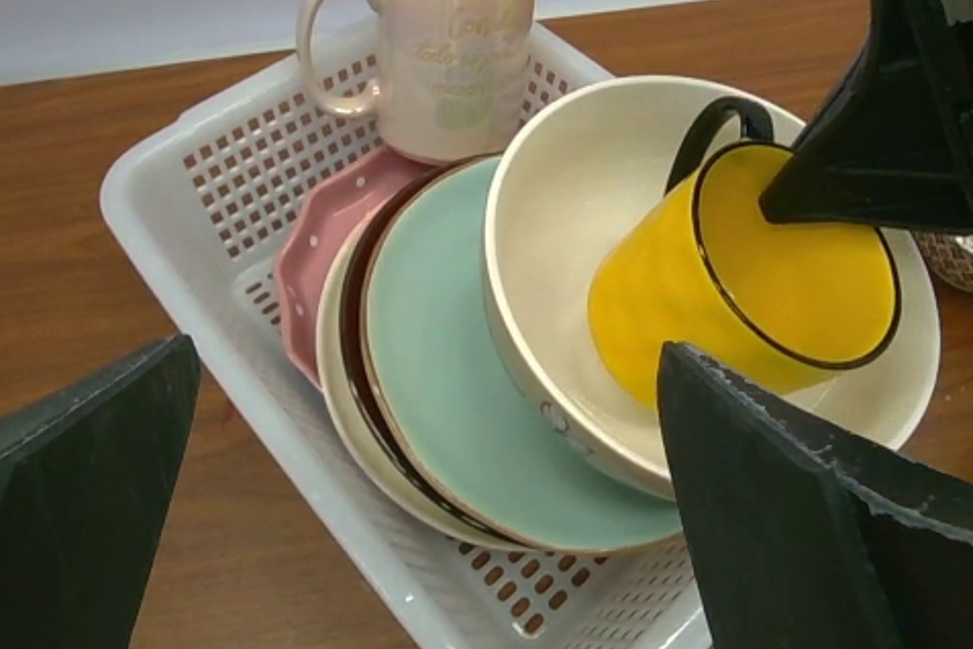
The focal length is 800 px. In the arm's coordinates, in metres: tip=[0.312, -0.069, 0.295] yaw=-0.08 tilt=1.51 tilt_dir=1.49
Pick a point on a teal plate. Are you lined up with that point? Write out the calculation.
Teal plate: at (476, 437)
Spot straight below the gripper: (448, 605)
Gap right in the picture ≈ 0.011 m
Gap up in the picture ≈ 0.068 m
Picture right, in the arm's axes = (cos(yaw), sin(yaw)) = (cos(-0.08), sin(-0.08)) = (0.997, -0.080)
Picture up, in the arm's axes = (-sin(yaw), cos(yaw)) = (0.080, 0.997)
Move = gap right · picture right + gap up · picture up = 0.011 · (0.997, -0.080) + 0.068 · (0.080, 0.997) = (0.016, 0.067) m
Target = tip + move = (0.312, -0.069) + (0.016, 0.067) = (0.328, -0.002) m
Distance to move = √(0.016² + 0.067²) = 0.069 m
Lined up (within 0.02 m)? 0.069 ≥ 0.02, so no
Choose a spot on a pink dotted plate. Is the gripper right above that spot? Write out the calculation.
Pink dotted plate: at (347, 198)
Spot straight below the gripper: (448, 605)
Gap right in the picture ≈ -0.062 m
Gap up in the picture ≈ 0.233 m
Picture right, in the arm's axes = (cos(yaw), sin(yaw)) = (cos(-0.08), sin(-0.08)) = (0.997, -0.080)
Picture up, in the arm's axes = (-sin(yaw), cos(yaw)) = (0.080, 0.997)
Move = gap right · picture right + gap up · picture up = -0.062 · (0.997, -0.080) + 0.233 · (0.080, 0.997) = (-0.043, 0.237) m
Target = tip + move = (0.312, -0.069) + (-0.043, 0.237) = (0.269, 0.168) m
Distance to move = √((-0.043)² + 0.237²) = 0.241 m
Lined up (within 0.02 m)? 0.241 ≥ 0.02, so no
